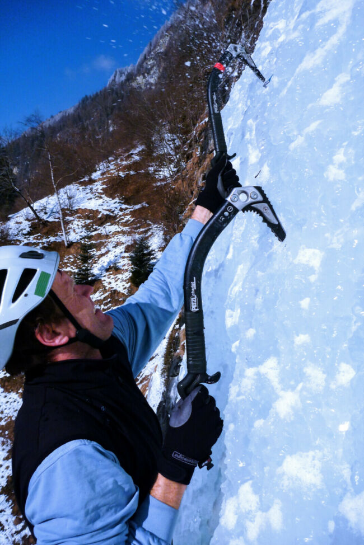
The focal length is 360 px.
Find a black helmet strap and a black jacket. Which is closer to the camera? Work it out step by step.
Black helmet strap: pixel (79, 329), depth ≈ 80.4 cm
Black jacket: pixel (86, 418), depth ≈ 65.4 cm
Compare the depths: 65.4 < 80.4
Closer to the camera: black jacket
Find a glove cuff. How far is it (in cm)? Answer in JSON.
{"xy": [176, 470], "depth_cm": 66.0}
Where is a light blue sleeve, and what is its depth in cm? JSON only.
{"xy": [154, 301], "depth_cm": 104.0}
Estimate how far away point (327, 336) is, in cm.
91.8
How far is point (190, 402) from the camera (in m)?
0.725
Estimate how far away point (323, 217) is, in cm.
98.6
